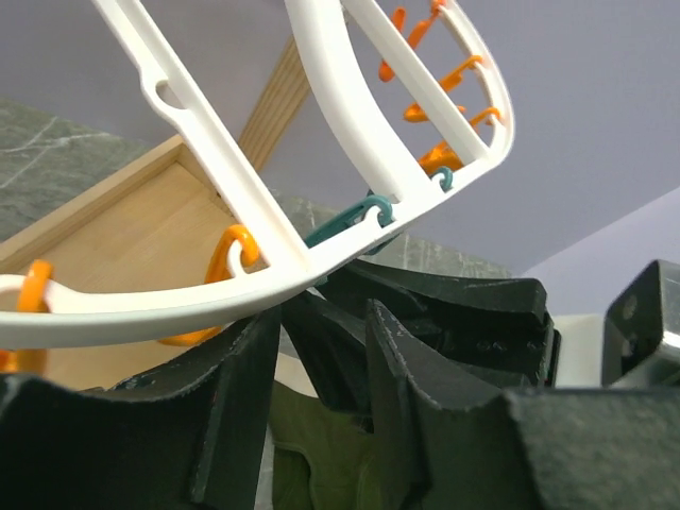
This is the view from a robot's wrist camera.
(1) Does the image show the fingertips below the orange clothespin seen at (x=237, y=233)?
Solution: yes
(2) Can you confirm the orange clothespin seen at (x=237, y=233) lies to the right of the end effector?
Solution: no
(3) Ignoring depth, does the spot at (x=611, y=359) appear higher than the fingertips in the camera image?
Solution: no
